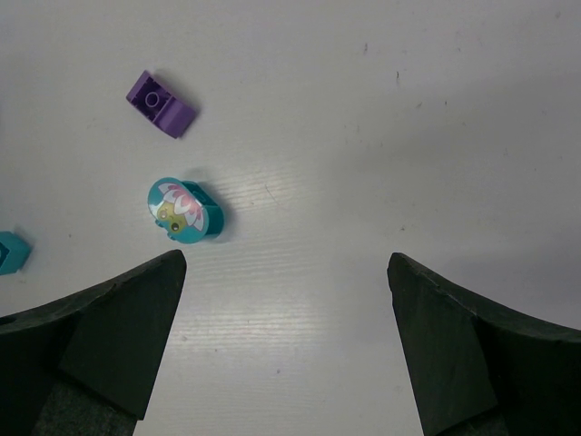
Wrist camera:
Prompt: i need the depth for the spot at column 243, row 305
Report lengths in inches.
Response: 12.3 inches

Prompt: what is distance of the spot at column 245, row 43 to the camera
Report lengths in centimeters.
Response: 31.1 centimeters

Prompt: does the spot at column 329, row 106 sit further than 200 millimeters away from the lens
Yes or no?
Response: Yes

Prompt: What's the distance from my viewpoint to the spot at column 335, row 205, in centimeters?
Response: 29.6 centimeters

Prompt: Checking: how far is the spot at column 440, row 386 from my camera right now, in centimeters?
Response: 9.2 centimeters

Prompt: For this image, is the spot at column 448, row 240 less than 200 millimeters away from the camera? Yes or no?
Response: No

